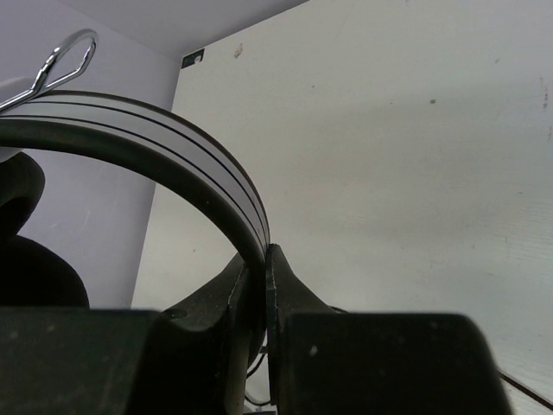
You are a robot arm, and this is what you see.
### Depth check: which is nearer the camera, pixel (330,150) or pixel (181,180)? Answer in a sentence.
Pixel (181,180) is closest.

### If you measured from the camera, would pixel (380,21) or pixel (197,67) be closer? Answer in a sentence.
Pixel (380,21) is nearer.

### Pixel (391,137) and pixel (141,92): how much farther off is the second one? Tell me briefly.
Something like 17.6 in.

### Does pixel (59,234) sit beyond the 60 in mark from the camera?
no

